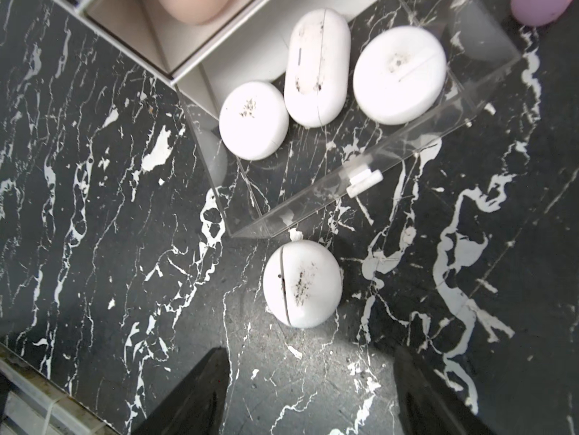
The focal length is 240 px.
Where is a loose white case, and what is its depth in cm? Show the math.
Pixel: (301, 288)
Edge pixels: (262, 278), (342, 290)
Size in the image = √((342 - 262)² + (290 - 278)²) = 81 px
Actual size ≈ 4.9 cm
Distance from the camera = focal length · actual size / size in the image = 240 · 4.9 / 81 = 14.5 cm
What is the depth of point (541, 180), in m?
0.129
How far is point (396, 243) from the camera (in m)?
0.148
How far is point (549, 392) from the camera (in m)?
0.120
